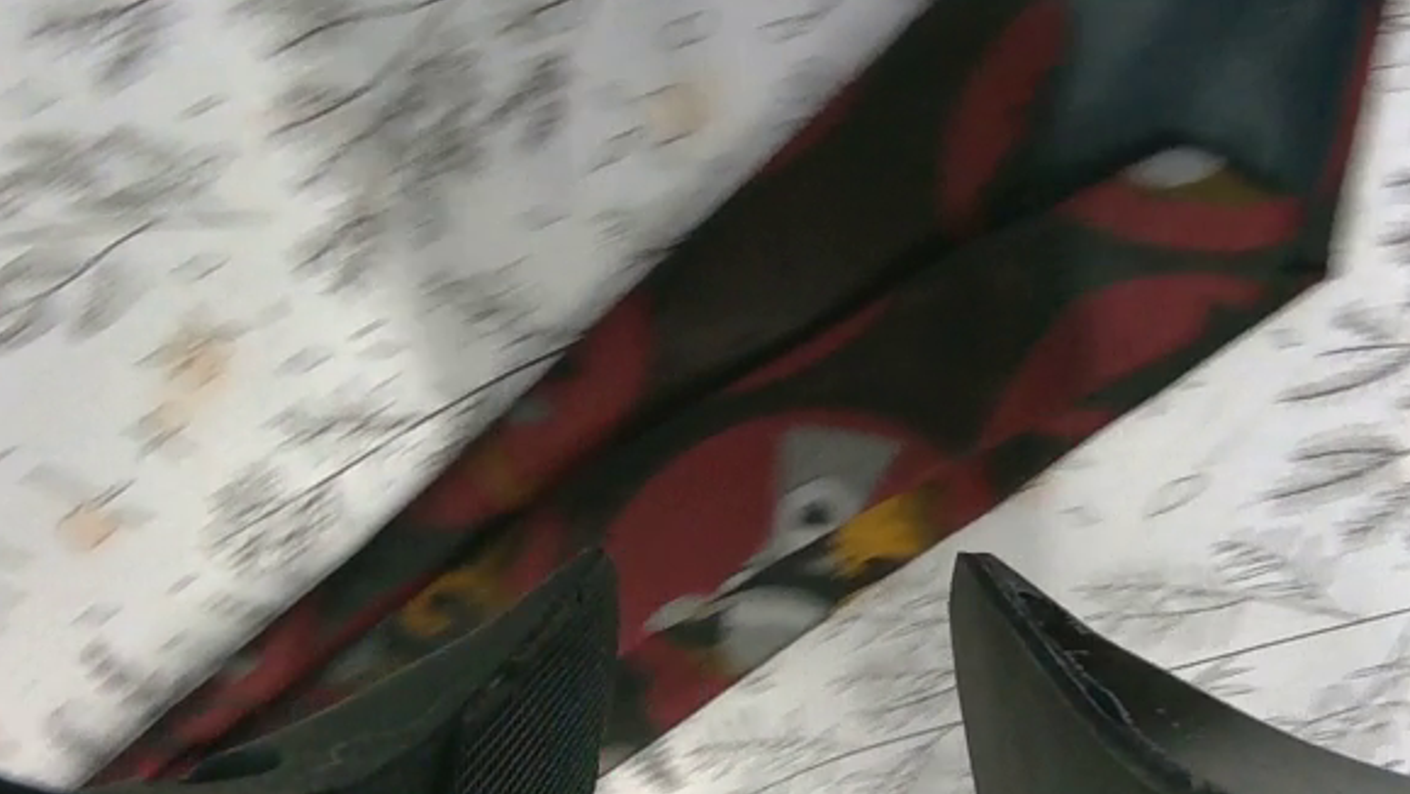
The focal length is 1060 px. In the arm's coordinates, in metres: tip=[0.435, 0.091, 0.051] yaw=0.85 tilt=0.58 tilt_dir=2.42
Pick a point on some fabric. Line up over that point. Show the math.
Fabric: at (1036, 215)
Going straight down, the gripper lands at: (788, 492)
Error right in the picture ≈ 0.042 m
Error up in the picture ≈ 0.048 m
Picture right, in the arm's axes = (cos(yaw), sin(yaw)) = (cos(0.85), sin(0.85)) = (0.660, 0.751)
Picture up, in the arm's axes = (-sin(yaw), cos(yaw)) = (-0.751, 0.660)
Move = error right * picture right + error up * picture up = 0.042 * (0.660, 0.751) + 0.048 * (-0.751, 0.660) = (-0.008, 0.063) m
Goal = tip + move = (0.435, 0.091) + (-0.008, 0.063) = (0.427, 0.154) m
Length of the move = sqrt((-0.008)^2 + 0.063^2) = 0.064 m
Lined up before moving (within 0.02 m)? 0.064 >= 0.02, so no
